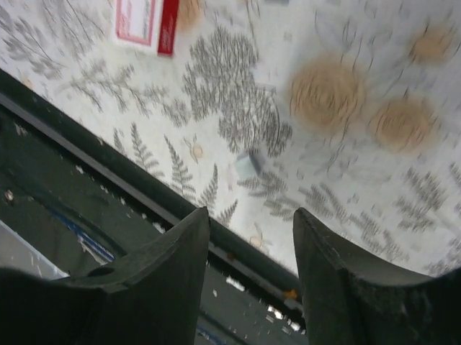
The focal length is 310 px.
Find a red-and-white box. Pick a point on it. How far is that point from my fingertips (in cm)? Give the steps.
Where the fingertips would meet: pixel (250, 214), depth ≈ 14.9 cm
Red-and-white box: pixel (144, 17), depth ≈ 18.4 cm
Forward = object depth - fingertip depth = 18.4 - 14.9 = 3.5 cm
Right of the fingertips ≈ -6.3 cm
Down from the fingertips ≈ -11.3 cm
Distance = √(forward² + right² + down²) = √(3.5² + (-6.3)² + (-11.3)²) = 13.4 cm
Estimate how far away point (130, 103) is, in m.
0.225
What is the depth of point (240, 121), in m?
0.194
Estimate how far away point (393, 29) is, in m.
0.149
